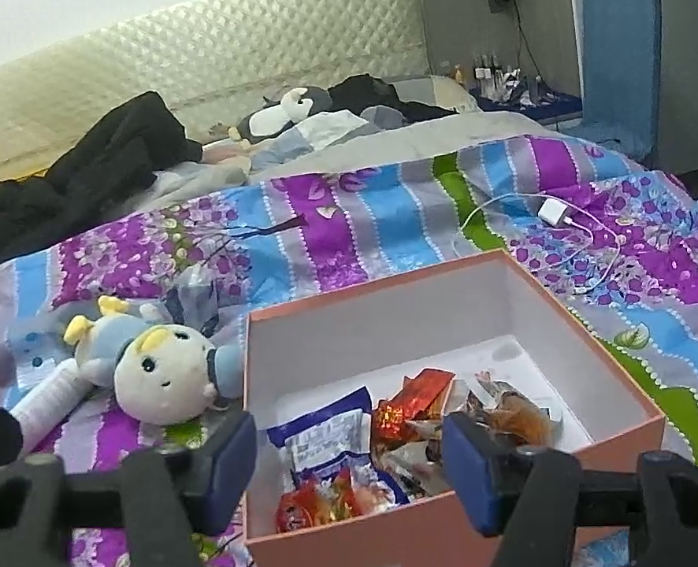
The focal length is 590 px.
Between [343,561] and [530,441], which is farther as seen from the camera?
[530,441]

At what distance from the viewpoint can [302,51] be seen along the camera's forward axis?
206.2 cm

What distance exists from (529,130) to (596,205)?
0.413 metres

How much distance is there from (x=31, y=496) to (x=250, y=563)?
0.449m

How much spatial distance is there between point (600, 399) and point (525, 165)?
2.023 feet

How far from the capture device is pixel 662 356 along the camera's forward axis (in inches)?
23.37

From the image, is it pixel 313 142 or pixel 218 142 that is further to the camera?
pixel 218 142

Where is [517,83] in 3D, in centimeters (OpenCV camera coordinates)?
(66.4, -78.9, 215.2)

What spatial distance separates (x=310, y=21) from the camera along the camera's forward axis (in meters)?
2.028

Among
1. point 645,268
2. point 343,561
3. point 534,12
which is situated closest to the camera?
point 343,561

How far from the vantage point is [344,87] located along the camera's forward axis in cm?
183.6

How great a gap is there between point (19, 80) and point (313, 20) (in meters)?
1.145

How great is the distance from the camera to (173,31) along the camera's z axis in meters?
1.955

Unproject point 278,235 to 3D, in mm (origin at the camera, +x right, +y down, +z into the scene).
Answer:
(-116, -79, 957)

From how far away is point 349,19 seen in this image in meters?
2.053

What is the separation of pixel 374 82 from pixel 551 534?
191.5cm

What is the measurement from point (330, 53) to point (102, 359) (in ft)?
5.608

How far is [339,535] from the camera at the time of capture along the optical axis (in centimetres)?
35.8

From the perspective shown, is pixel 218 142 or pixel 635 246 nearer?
pixel 635 246

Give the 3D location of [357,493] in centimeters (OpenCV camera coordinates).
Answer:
(0.7, 18.0, 48.0)

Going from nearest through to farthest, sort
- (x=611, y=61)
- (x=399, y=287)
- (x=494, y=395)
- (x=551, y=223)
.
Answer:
(x=494, y=395) → (x=399, y=287) → (x=551, y=223) → (x=611, y=61)

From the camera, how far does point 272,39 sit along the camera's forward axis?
6.648 ft

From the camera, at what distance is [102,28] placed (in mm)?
1892
